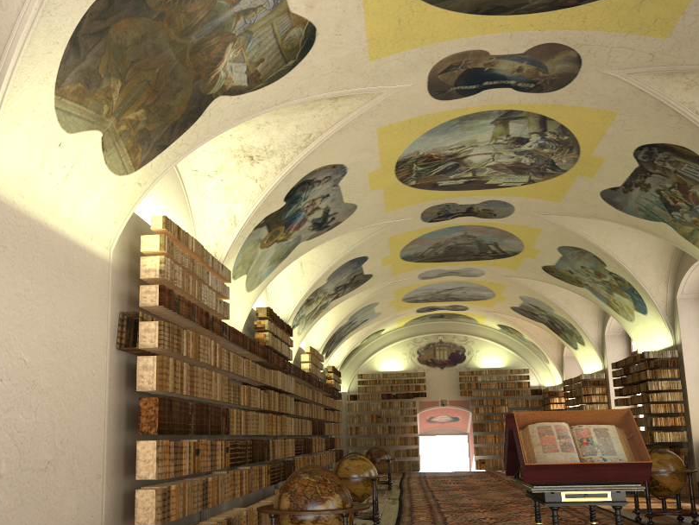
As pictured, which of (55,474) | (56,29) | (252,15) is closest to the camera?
(56,29)

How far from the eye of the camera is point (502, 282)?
28.8m

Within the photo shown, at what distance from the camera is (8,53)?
673cm

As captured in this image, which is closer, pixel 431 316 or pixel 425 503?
pixel 425 503

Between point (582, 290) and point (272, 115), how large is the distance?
15.9m

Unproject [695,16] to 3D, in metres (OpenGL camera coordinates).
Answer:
(4.62, 3.28, -10.52)

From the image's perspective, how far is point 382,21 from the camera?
1050 cm

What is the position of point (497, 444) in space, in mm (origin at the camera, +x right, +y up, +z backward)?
(7307, -8982, -37830)

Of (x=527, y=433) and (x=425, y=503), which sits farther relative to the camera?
(x=425, y=503)

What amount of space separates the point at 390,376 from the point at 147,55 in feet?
102

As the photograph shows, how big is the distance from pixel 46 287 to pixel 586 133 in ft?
34.8

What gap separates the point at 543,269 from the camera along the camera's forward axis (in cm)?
2525

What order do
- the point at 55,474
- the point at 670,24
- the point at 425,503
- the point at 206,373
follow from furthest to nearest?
the point at 425,503, the point at 206,373, the point at 670,24, the point at 55,474

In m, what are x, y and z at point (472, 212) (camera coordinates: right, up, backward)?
(3.25, 1.31, -20.48)

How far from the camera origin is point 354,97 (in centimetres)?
1253

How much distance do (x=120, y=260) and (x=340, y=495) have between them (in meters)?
4.50

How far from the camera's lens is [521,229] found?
2164 centimetres

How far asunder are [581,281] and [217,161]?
14805 millimetres

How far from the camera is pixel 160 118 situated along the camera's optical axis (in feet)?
31.1

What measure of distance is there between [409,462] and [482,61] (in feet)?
90.6

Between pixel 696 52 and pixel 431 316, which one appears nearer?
pixel 696 52

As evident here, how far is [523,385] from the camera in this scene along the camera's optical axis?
123 feet

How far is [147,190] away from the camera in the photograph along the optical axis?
33.5 feet
